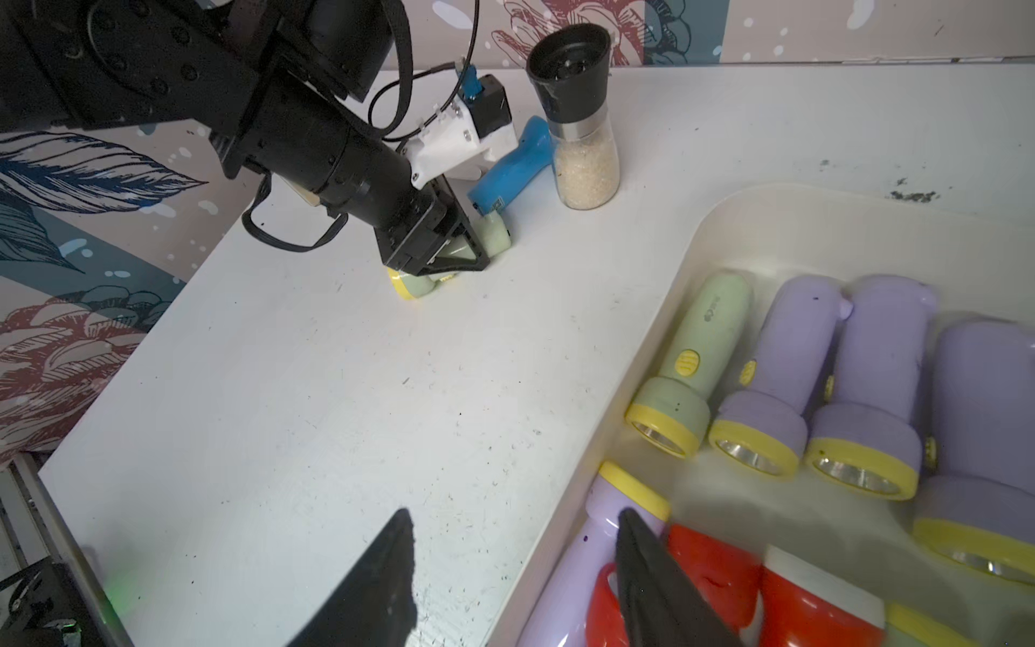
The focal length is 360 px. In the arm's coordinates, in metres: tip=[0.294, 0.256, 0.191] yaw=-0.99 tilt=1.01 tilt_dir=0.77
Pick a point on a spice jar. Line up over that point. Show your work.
Spice jar: at (569, 57)
Going straight down, the gripper lands at: (584, 535)
Offset right in the picture ≈ 0.027 m, ignoring height (the point only appears left of the landing spot because of the viewpoint)
Offset up in the picture ≈ 0.296 m
Picture right, in the arm's axes = (cos(yaw), sin(yaw)) = (cos(-0.99), sin(-0.99)) = (0.549, -0.836)
Picture up, in the arm's axes = (-sin(yaw), cos(yaw)) = (0.836, 0.549)
Move = offset right × picture right + offset up × picture up = 0.027 × (0.549, -0.836) + 0.296 × (0.836, 0.549) = (0.262, 0.140) m
Goal = tip + move = (0.294, 0.256) + (0.262, 0.140) = (0.556, 0.396) m
Length of the move = √(0.262² + 0.140²) = 0.297 m
Lined up already (within 0.02 m)? 0.297 ≥ 0.02, so no
